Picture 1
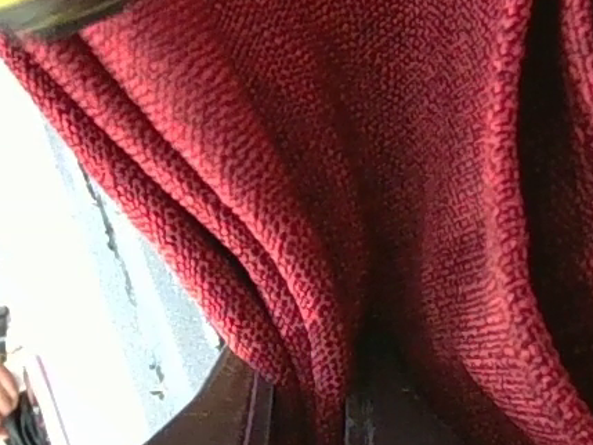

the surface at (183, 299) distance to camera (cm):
26.7
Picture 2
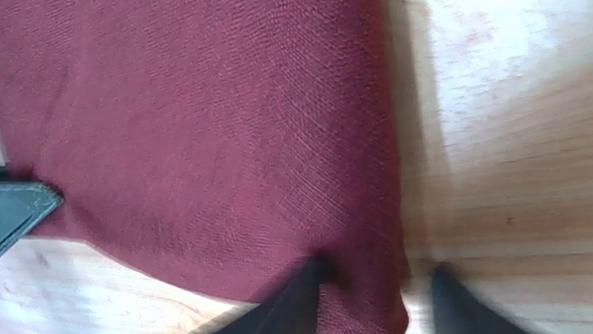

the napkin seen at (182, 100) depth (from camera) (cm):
17.5
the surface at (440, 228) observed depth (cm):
13.8
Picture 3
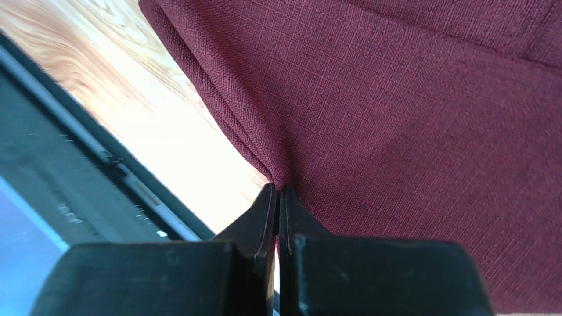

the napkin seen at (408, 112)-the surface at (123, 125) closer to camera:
napkin seen at (408, 112)
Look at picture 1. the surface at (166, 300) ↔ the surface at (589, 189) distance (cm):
20.7
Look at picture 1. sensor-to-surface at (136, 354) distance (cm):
33.5
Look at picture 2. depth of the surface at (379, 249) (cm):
14.0
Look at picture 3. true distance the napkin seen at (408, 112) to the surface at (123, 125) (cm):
19.0
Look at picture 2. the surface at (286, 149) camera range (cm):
14.7
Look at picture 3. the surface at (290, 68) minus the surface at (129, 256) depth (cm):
10.6
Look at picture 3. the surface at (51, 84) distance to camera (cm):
22.9
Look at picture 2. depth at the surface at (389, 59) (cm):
12.8
